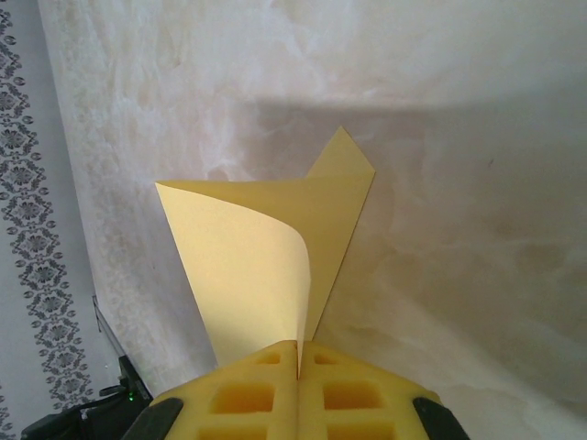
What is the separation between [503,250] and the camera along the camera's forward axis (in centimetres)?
8.3

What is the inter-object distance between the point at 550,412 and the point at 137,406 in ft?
1.573

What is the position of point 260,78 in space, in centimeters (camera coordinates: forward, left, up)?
(14.3, 1.3, 5.8)

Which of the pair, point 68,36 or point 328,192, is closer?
point 328,192

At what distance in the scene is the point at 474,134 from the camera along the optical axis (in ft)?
0.274

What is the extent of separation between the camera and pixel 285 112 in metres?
0.135

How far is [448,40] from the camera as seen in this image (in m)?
0.084

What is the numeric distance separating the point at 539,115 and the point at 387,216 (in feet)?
0.151

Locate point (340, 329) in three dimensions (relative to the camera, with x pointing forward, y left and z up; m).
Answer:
(0.135, -0.018, -0.040)

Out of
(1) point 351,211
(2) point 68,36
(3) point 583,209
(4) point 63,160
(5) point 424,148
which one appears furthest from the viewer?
(4) point 63,160

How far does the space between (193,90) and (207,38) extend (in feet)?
0.101

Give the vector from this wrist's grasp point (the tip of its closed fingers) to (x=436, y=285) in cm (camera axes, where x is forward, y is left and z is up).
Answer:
(0.6, -3.9, 1.8)

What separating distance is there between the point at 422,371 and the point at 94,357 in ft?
2.567

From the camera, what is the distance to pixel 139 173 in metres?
0.294

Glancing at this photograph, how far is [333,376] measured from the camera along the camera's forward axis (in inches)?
2.82

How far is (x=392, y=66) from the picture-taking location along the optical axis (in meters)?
0.097

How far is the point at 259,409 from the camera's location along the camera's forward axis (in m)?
0.072

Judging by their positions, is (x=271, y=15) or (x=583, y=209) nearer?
(x=583, y=209)

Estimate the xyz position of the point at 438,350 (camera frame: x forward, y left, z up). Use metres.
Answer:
(0.103, -0.042, -0.036)

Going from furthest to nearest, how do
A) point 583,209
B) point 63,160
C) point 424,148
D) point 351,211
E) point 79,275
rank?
1. point 79,275
2. point 63,160
3. point 351,211
4. point 424,148
5. point 583,209

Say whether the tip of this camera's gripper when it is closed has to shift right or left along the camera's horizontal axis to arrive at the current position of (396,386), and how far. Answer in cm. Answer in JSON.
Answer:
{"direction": "right", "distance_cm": 1.9}

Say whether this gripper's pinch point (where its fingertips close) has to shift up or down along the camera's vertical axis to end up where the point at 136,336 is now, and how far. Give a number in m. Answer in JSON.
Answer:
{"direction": "down", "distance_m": 0.104}

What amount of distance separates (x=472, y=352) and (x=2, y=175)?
2.354ft

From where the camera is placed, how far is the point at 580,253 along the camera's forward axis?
72 mm

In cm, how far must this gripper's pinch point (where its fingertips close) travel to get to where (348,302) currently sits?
4.1

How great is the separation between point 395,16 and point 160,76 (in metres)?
0.172

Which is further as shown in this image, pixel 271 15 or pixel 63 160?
pixel 63 160
